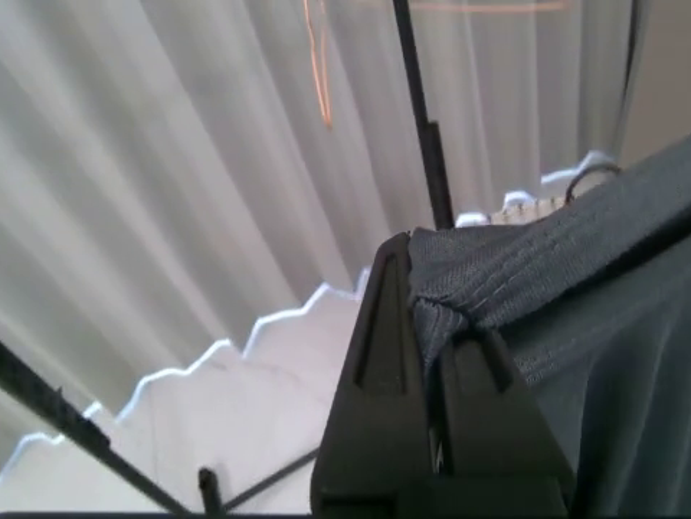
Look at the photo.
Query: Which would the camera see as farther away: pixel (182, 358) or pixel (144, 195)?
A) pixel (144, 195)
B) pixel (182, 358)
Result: B)
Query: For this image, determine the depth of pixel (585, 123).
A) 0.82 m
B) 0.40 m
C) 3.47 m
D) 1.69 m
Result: D)
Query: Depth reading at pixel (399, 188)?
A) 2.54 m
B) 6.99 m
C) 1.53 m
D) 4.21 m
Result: C)
